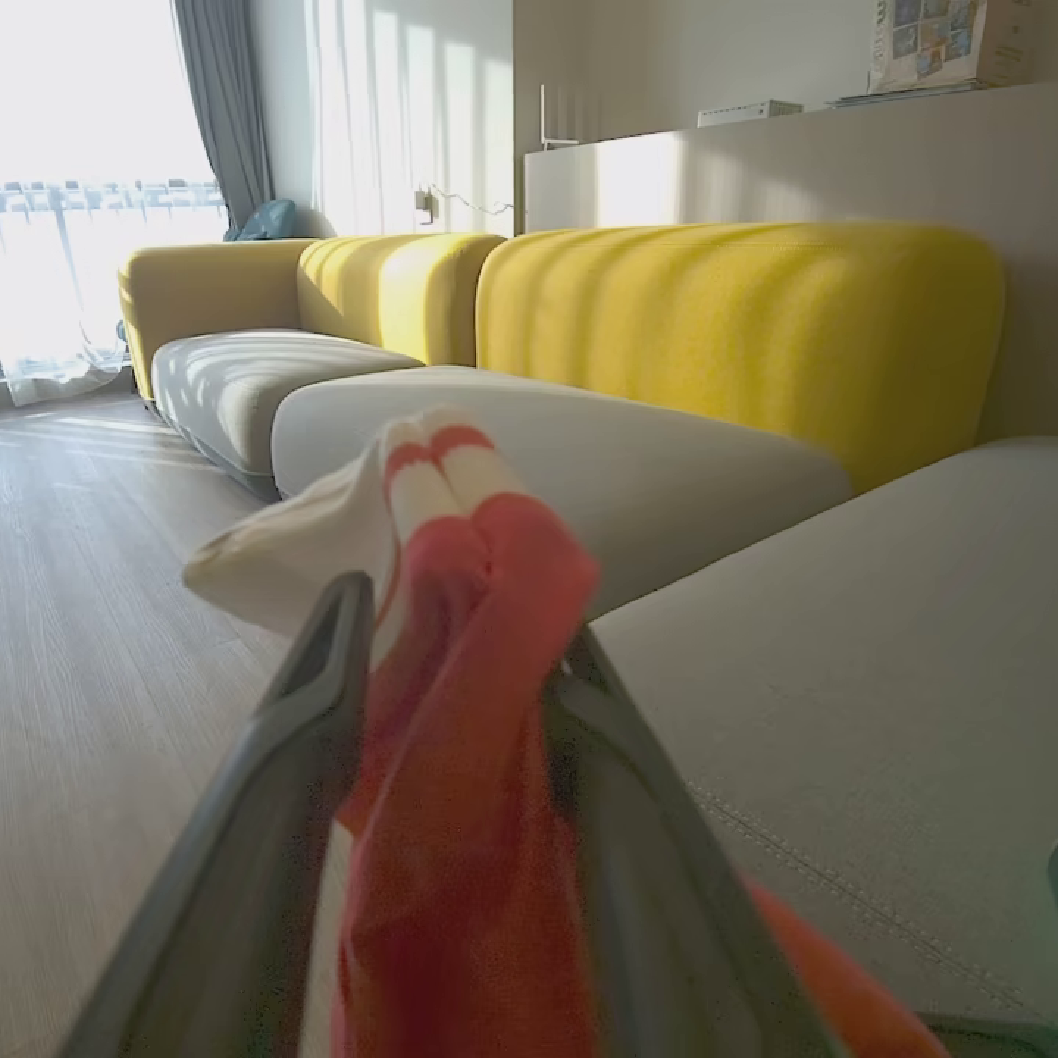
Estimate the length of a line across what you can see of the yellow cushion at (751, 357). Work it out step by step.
Real span ≈ 114.6 cm
Edge pixels: (479, 357), (994, 357)
Span in the image = 994 − 479 = 515 px
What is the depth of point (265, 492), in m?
1.96
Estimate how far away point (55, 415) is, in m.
3.27
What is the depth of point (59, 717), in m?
1.15
